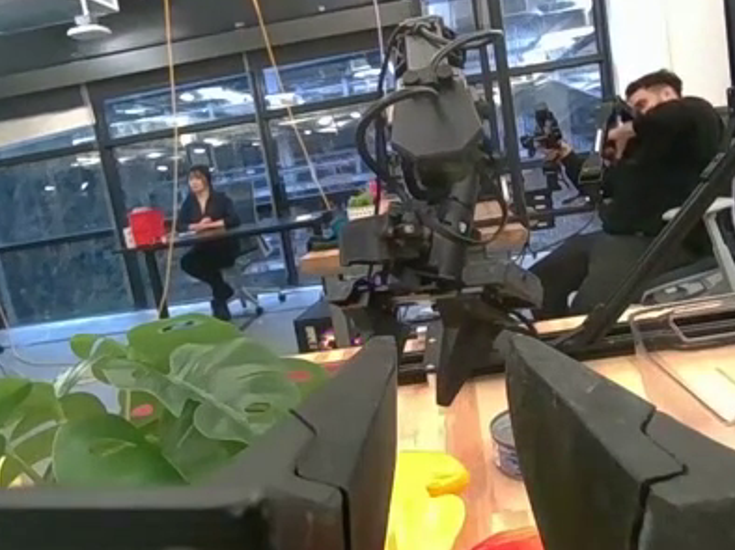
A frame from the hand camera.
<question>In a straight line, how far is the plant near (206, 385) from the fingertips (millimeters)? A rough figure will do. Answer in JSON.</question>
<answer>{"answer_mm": 151}</answer>
